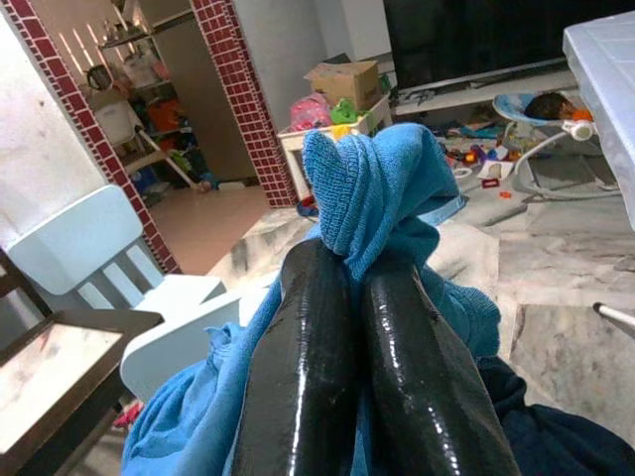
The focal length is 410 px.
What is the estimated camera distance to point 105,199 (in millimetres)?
1228

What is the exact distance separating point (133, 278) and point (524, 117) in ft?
4.918

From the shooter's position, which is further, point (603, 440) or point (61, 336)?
point (61, 336)

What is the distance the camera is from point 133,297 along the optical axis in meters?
1.269

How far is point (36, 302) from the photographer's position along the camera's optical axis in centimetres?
103.2

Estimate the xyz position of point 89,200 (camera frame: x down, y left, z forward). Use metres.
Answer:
(-0.109, 0.682, 1.190)

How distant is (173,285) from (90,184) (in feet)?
1.300

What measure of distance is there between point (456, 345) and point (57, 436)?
33.23 inches

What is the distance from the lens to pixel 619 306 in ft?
3.621

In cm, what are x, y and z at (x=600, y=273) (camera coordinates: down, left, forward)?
(10.8, -84.8, 122.6)

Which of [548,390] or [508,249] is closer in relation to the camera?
[548,390]

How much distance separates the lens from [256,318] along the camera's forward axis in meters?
0.097

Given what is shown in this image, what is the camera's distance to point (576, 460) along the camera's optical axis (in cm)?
24.4

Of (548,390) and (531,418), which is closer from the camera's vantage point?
(531,418)

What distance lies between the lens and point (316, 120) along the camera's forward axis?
1978 mm

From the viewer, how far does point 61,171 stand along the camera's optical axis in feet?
3.841

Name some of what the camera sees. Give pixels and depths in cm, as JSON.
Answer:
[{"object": "bright blue cloth garment", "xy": [382, 203], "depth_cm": 8.1}]

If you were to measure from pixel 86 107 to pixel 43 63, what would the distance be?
146 mm
